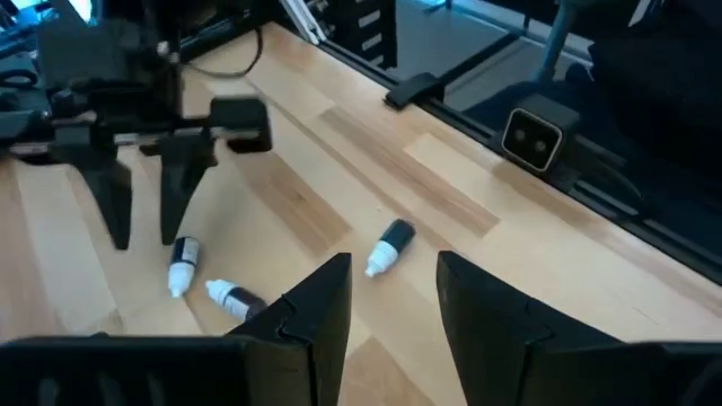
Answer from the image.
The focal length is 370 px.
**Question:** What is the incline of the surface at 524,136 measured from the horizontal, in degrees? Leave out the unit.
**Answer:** 83

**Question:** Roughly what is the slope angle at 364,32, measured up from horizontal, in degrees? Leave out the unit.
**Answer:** 87

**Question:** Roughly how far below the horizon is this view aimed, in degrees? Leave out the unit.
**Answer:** 52

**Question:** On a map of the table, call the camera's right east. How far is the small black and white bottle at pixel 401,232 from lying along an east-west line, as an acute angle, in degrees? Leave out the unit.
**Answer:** 55

